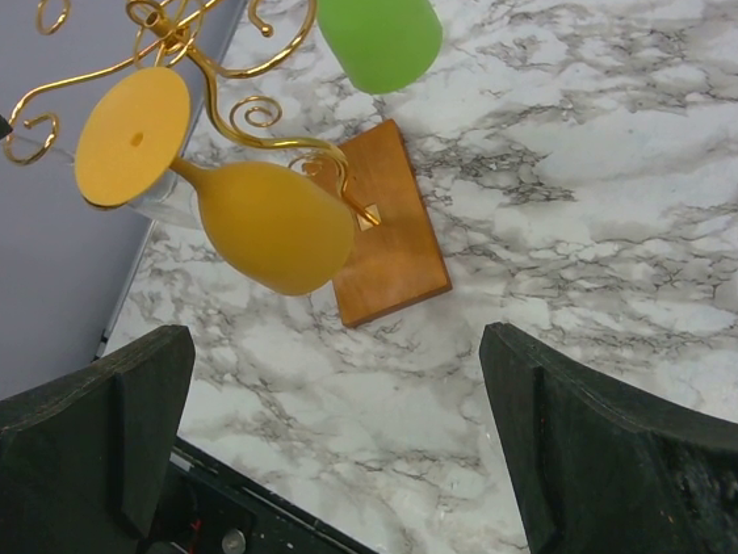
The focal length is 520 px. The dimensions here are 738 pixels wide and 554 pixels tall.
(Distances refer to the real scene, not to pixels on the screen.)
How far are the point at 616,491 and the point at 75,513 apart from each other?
8.8 cm

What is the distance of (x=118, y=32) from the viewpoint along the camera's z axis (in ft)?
2.281

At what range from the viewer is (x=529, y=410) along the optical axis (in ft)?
0.365

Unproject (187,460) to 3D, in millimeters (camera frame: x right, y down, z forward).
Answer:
(-217, 218, 610)

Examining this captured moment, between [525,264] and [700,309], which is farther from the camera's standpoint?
[525,264]

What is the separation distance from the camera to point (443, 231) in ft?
1.789

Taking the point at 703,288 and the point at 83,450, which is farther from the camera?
the point at 703,288

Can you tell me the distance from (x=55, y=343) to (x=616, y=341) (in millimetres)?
709

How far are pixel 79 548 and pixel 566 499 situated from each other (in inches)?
3.40

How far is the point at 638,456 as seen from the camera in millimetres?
69

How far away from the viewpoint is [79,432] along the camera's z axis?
0.089 m

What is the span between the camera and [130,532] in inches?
4.26

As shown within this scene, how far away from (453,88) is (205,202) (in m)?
0.385

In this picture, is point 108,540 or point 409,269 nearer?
point 108,540

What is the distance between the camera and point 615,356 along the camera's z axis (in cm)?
44.7

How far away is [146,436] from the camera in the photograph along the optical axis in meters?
0.116

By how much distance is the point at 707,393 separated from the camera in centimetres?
41.2

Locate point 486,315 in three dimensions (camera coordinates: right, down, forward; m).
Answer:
(0.114, 0.037, 0.503)

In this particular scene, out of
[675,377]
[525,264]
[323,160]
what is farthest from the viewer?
[323,160]

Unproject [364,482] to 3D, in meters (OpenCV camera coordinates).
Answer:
(-0.005, 0.203, 0.511)

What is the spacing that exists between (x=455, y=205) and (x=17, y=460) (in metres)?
0.506

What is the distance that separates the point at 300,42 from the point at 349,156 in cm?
37.2

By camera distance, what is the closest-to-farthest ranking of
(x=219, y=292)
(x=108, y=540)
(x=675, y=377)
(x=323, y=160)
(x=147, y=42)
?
(x=108, y=540) < (x=675, y=377) < (x=323, y=160) < (x=219, y=292) < (x=147, y=42)
